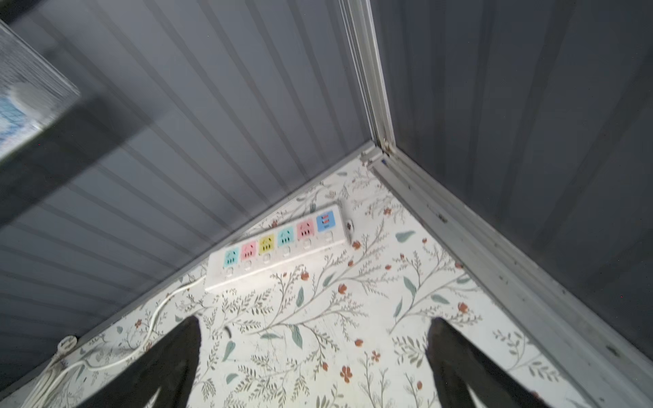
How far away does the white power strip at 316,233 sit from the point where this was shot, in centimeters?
Its depth is about 41.7 cm.
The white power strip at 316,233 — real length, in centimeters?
Roughly 29.6 cm.
